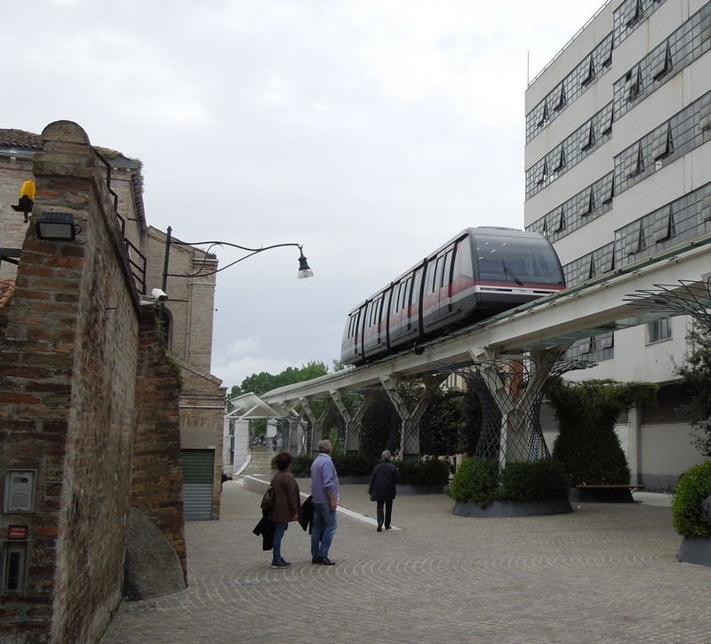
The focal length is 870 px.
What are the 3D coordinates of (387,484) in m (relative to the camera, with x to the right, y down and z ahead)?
(0.58, 2.99, 15.99)

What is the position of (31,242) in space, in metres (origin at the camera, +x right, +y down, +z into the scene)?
(-1.83, -0.45, 4.89)

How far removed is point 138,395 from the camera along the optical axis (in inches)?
372

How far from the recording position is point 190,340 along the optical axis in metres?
31.4

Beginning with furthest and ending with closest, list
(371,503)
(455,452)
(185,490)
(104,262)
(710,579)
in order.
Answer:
(455,452)
(371,503)
(185,490)
(710,579)
(104,262)

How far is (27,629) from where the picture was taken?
454 centimetres

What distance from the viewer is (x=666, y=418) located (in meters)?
30.2

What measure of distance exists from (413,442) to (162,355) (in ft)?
67.7

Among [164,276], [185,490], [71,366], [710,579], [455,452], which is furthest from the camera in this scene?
[455,452]

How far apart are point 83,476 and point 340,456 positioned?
103ft

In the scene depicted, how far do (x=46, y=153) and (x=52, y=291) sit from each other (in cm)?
85

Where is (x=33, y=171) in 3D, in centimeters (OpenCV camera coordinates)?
(-190, -89, 511)

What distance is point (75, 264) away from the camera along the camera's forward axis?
4.95 metres

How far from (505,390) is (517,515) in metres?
2.98

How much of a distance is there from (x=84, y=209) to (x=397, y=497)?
22413mm

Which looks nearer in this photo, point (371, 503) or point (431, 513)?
point (431, 513)

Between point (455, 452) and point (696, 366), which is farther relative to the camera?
point (455, 452)

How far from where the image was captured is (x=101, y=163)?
659 centimetres

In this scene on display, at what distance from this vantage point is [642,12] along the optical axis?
31.1 m

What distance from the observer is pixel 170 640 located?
7.06 metres

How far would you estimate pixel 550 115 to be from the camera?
40000 mm

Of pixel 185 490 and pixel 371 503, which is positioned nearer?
pixel 185 490

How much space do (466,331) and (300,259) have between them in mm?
4898
